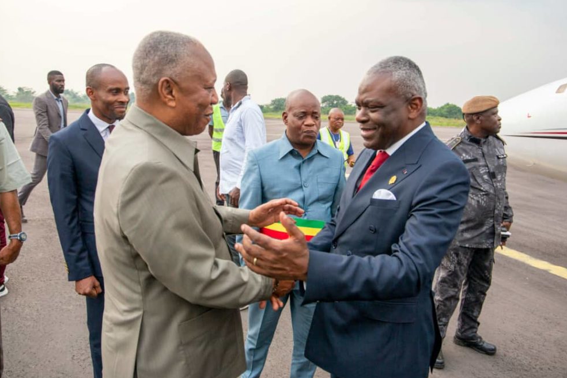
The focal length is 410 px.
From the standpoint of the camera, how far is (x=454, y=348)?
12.2 ft

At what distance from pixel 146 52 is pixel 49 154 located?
1390mm

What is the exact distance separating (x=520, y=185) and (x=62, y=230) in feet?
37.6

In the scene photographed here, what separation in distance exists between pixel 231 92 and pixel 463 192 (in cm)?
386

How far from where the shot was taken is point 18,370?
3.13 metres

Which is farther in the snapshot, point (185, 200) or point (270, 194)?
point (270, 194)

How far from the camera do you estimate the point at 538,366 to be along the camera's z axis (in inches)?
136

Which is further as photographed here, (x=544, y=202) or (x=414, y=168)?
(x=544, y=202)

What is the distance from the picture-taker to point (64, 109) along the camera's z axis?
24.1 ft

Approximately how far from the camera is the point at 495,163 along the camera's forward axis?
355 centimetres

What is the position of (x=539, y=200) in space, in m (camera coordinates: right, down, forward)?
(5.74, 0.26, 9.32)

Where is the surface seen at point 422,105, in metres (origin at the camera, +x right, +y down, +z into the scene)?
(0.60, -0.36, 1.80)

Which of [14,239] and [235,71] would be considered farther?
[235,71]

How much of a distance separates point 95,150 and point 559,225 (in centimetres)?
786

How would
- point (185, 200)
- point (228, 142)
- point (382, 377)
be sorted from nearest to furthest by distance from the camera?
point (185, 200), point (382, 377), point (228, 142)

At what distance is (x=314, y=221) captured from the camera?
2572mm

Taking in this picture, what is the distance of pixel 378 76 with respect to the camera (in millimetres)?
1768

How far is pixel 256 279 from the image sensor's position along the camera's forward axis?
65.7 inches

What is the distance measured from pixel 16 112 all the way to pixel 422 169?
3697cm

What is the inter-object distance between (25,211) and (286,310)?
5318 millimetres

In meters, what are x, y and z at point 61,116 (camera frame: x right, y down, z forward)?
(-3.83, -1.25, 7.13)

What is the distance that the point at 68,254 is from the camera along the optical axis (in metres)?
2.49

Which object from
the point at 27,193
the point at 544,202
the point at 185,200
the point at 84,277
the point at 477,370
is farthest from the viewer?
the point at 544,202
